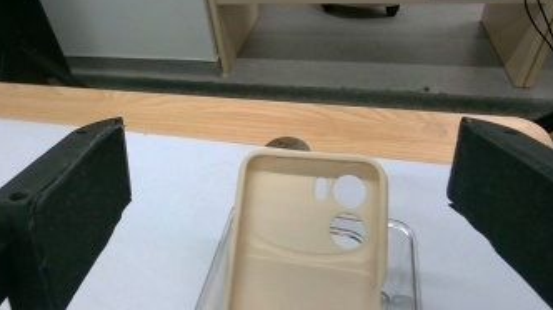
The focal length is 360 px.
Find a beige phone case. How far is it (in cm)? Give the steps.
Pixel: (307, 264)
Opposite edges: (234, 229), (385, 234)
Size in pixels = √((385 − 234)² + (234 − 229)²) = 151 px
Real size ≈ 7.9 cm
Depth = focal length × real size ÷ size in pixels = 360 × 7.9 ÷ 151 = 18.8 cm
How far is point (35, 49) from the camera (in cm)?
141.4
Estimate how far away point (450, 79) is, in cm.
140.5
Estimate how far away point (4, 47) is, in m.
1.36
